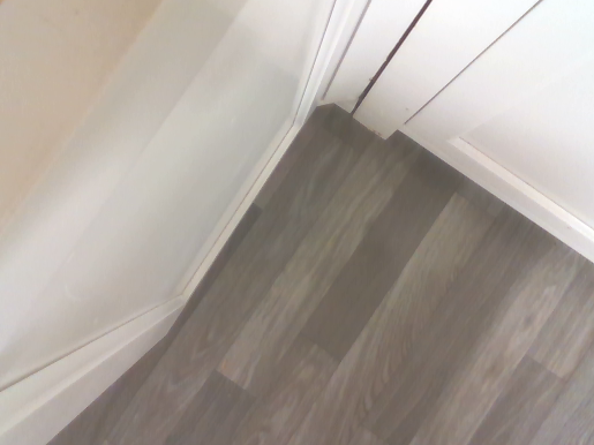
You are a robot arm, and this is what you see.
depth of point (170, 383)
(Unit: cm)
~88.1 cm
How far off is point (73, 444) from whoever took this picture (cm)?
~86.9 cm
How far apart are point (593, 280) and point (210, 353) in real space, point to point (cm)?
~50.4 cm
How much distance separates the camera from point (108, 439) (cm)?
~87.3 cm
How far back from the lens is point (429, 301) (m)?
~0.907 m
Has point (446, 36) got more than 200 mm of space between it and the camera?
yes
